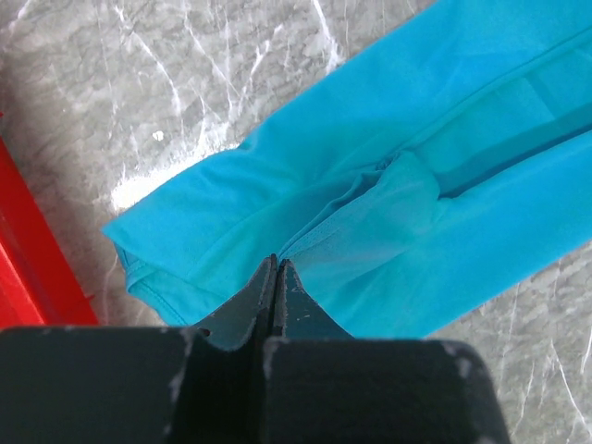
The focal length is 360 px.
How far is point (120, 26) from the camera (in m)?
0.257
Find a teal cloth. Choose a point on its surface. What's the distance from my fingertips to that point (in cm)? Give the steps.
Where the fingertips would meet: pixel (280, 267), depth ~ 14.9 cm
Teal cloth: pixel (422, 180), depth ~ 27.9 cm
Ahead = object depth - fingertip depth = 27.9 - 14.9 = 13.0 cm
Right of the fingertips ~ 10.5 cm
Down from the fingertips ~ -5.1 cm
Distance = sqrt(ahead**2 + right**2 + down**2) = sqrt(13.0**2 + 10.5**2 + (-5.1)**2) = 17.5 cm
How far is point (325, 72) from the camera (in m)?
0.273
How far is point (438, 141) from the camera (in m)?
0.284
